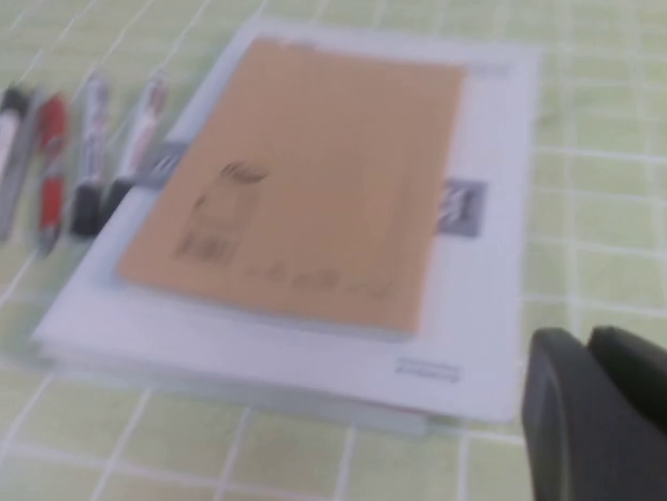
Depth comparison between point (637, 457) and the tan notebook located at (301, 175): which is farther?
The tan notebook located at (301, 175) is the more distant one.
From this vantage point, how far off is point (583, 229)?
Somewhere near 14.2 inches.
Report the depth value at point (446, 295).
Roughly 11.9 inches.
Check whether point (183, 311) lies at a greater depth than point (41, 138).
No.
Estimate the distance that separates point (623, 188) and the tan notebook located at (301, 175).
Somewhere around 7.4 inches.
